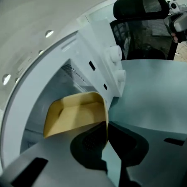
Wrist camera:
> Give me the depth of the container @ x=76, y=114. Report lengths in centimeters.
17 cm
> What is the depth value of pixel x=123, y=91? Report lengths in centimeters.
26 cm
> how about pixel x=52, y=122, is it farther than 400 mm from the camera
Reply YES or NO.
NO
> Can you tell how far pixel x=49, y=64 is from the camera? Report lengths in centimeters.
7 cm
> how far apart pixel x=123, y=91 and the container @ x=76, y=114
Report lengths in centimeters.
21 cm
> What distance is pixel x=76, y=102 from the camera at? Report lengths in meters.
0.16 m
